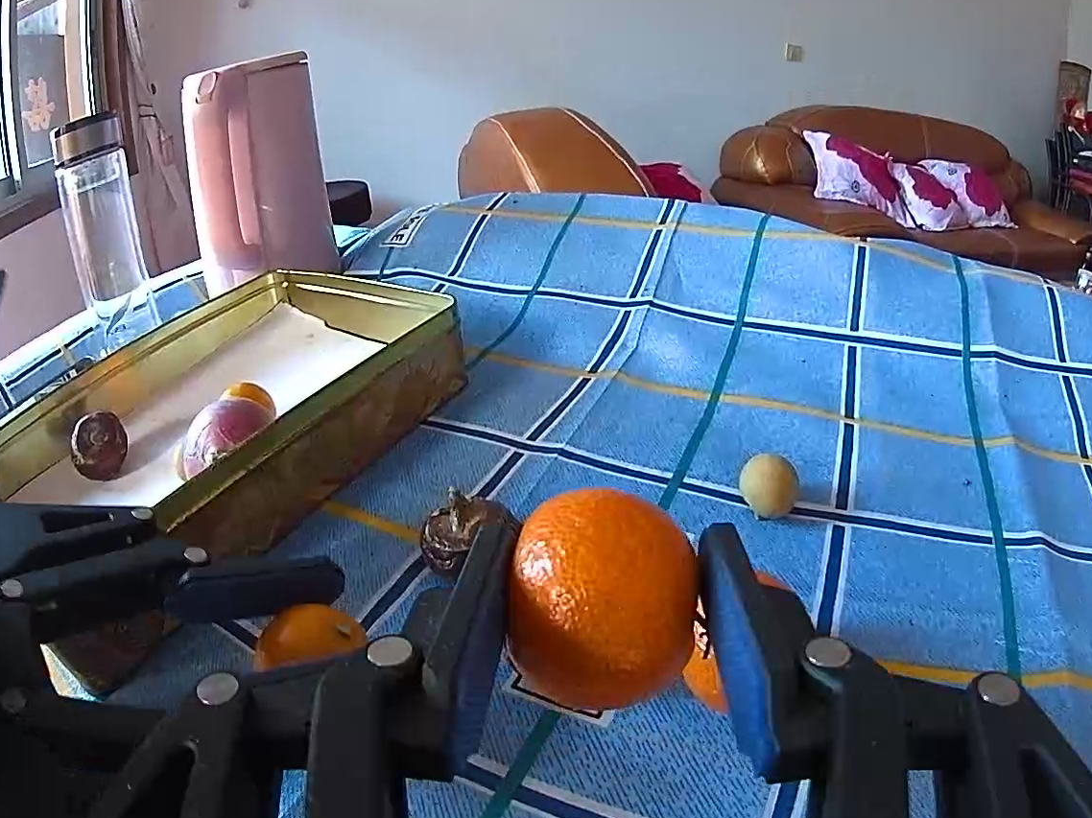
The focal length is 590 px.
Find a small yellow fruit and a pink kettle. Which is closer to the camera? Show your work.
Small yellow fruit: pixel (769, 481), depth: about 23.8 cm
Pink kettle: pixel (251, 135), depth: about 38.1 cm
Comparison: 23.8 < 38.1
Closer to the camera: small yellow fruit
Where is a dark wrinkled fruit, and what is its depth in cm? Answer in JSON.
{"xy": [97, 447], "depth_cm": 23.8}
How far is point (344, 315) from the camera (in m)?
0.388
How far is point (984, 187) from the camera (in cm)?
236.3
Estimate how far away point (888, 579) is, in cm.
20.7
